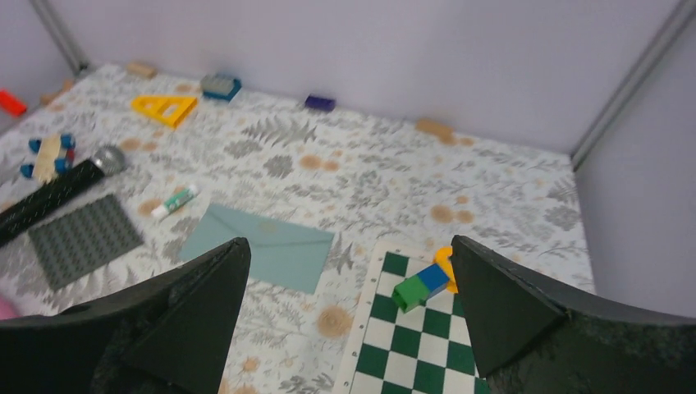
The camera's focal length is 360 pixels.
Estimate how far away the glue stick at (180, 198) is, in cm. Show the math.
Physical span ~ 8.3 cm
Edges: (154, 217), (196, 187)
Apparent span = sqrt((196 - 154)**2 + (217 - 187)**2) = 52 px
Depth = focal length * physical span / apparent span = 360 * 8.3 / 52 = 57.5 cm
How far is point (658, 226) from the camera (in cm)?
48.3
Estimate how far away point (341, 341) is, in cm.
47.4
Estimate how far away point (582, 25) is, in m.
0.561
